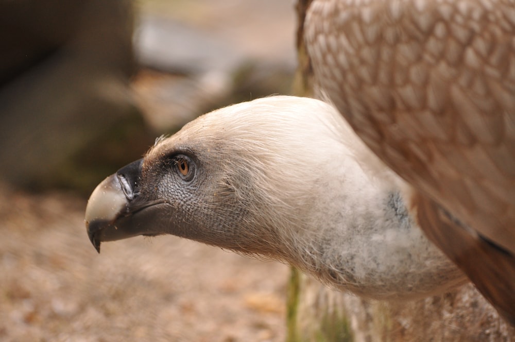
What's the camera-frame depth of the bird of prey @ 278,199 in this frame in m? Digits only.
0.596
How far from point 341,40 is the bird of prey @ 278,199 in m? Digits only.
0.145
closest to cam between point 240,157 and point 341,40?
point 341,40
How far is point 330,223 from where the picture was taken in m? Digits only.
0.574
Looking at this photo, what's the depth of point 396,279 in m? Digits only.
0.556
